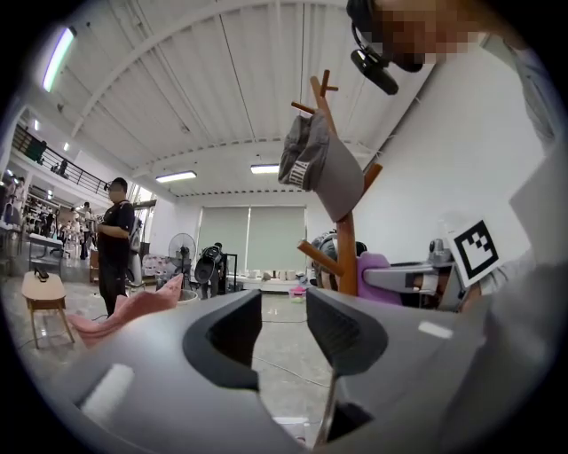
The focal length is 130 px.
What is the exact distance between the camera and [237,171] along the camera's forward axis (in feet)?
9.151

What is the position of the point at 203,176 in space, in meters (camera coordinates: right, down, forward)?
(-2.037, -1.199, 2.867)

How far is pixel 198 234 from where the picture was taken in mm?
3680

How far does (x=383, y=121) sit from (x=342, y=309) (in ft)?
7.979

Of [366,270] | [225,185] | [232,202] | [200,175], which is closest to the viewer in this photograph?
[366,270]

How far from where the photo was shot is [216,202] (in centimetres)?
384.2

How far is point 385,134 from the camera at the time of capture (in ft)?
4.775

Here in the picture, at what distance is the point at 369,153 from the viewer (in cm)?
187.3

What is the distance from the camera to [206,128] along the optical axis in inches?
63.19

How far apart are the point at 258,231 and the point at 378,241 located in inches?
114.96

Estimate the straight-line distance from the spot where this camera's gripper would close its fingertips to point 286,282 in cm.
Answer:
341.9

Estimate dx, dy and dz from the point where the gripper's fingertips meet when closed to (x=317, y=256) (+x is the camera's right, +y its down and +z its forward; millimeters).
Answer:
(37, -7, 80)

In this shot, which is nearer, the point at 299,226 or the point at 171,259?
the point at 171,259

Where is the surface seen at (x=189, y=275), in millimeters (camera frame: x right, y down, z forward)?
(-2486, 1298, 2860)

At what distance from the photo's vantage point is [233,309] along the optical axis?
72mm

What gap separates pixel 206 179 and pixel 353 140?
3381 millimetres

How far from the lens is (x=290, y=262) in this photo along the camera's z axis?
3.534 metres

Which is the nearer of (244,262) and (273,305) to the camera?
(273,305)

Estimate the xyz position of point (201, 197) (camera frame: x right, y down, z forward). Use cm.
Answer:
(-276.5, -89.8, 389.0)

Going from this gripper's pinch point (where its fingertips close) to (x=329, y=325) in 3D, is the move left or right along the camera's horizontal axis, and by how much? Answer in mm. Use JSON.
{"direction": "right", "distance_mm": 22}

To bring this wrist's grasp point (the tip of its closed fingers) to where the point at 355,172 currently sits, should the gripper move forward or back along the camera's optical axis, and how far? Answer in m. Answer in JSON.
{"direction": "forward", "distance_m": 0.067}

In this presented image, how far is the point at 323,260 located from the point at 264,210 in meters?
3.776

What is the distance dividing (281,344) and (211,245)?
334.7 centimetres

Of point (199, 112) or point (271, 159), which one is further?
point (271, 159)

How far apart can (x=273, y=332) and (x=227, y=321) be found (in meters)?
1.949

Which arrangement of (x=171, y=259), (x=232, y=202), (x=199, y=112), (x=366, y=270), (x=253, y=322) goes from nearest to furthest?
(x=253, y=322) < (x=366, y=270) < (x=199, y=112) < (x=171, y=259) < (x=232, y=202)

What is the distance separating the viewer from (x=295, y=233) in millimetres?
3709
